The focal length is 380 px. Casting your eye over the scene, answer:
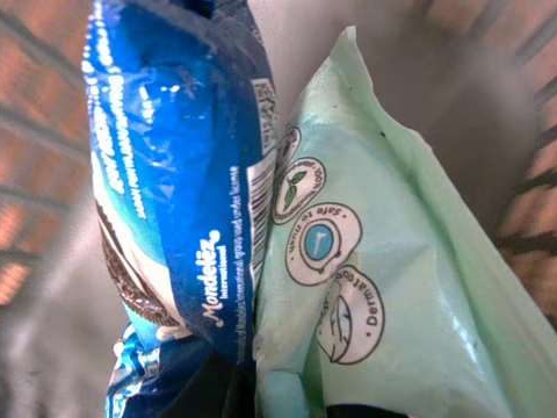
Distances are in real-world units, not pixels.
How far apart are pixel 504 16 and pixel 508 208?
106 millimetres

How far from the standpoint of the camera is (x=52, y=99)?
0.19m

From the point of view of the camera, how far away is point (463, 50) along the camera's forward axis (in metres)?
0.23

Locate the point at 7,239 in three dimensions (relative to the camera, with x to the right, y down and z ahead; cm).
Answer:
(-15.1, 1.7, 20.8)

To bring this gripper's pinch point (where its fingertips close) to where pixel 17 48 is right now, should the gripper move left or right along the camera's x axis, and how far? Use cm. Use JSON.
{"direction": "left", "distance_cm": 11.5}

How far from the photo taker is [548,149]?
7.86 inches

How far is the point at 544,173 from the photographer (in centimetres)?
19.2

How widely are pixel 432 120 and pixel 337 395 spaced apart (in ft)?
0.69

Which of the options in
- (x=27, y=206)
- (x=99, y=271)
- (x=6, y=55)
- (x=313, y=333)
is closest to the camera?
(x=313, y=333)

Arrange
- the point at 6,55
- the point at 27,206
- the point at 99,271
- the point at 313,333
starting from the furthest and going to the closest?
the point at 99,271 > the point at 27,206 > the point at 6,55 > the point at 313,333

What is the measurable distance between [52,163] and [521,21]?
27.0 cm

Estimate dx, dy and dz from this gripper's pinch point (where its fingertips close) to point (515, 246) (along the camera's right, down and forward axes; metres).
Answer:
(0.119, -0.015, 0.091)

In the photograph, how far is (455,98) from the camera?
0.771 feet

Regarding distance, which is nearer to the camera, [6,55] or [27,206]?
[6,55]

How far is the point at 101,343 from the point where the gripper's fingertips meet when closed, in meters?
0.17

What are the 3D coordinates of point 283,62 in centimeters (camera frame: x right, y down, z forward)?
(0.3, -9.7, 24.8)

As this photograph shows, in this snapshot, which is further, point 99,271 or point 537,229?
point 99,271

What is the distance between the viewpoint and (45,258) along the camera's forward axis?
23.1 cm

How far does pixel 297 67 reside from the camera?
0.25 meters

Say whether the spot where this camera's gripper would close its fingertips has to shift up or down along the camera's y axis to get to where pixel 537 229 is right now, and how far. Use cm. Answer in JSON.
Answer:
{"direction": "up", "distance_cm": 2.4}

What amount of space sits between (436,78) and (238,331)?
0.22 metres

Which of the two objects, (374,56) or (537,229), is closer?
(537,229)

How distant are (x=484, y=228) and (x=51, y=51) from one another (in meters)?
0.25

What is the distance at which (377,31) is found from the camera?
246 mm

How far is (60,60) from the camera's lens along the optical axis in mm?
187

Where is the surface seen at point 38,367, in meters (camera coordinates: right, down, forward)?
(-0.145, 0.096, 0.225)

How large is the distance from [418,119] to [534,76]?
2.63 inches
